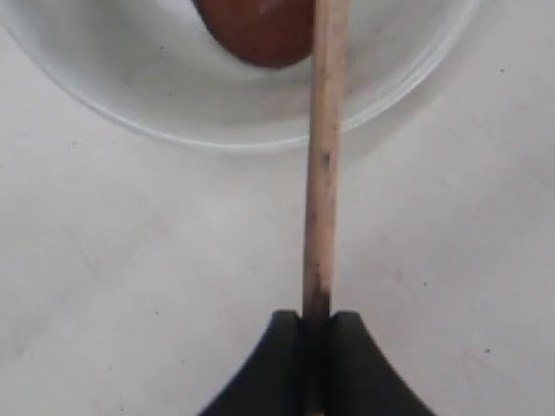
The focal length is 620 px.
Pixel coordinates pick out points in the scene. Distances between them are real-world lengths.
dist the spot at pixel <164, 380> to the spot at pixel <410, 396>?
Around 15.1cm.
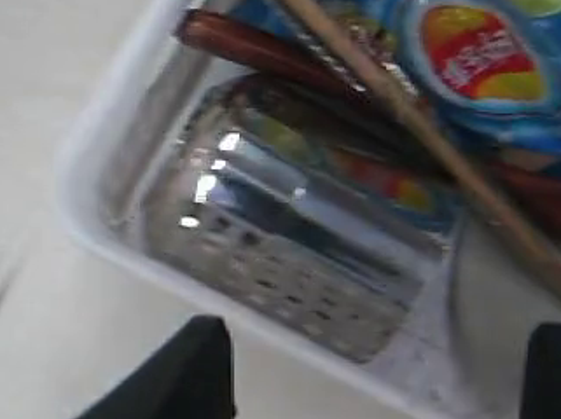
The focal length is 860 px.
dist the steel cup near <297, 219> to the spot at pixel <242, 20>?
Around 6.1cm.
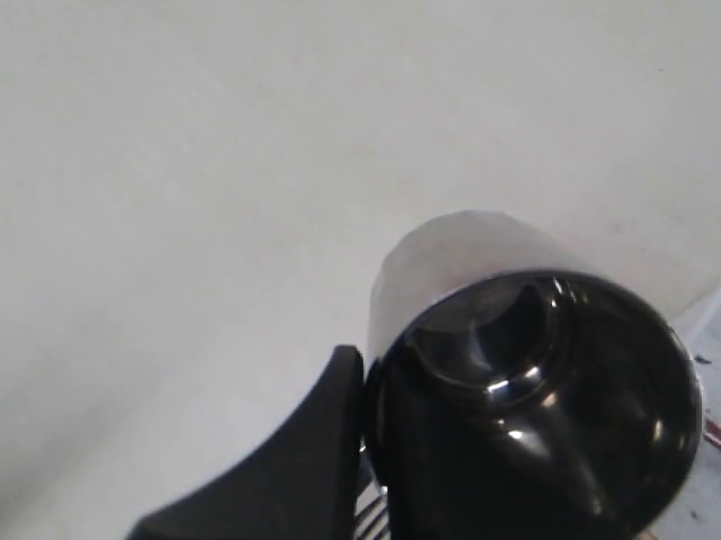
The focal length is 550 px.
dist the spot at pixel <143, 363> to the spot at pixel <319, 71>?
Around 22.3cm.
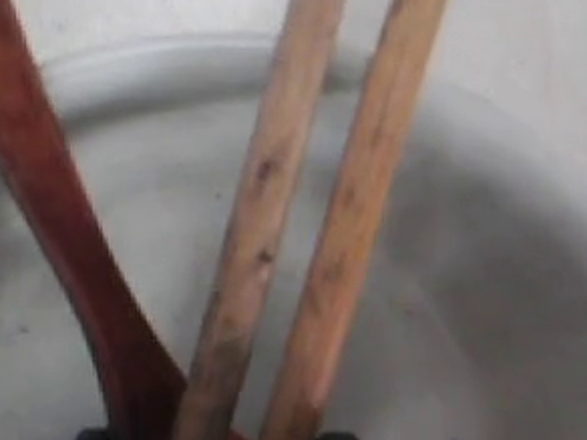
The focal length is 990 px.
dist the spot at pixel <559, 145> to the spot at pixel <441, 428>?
Around 5.4cm.
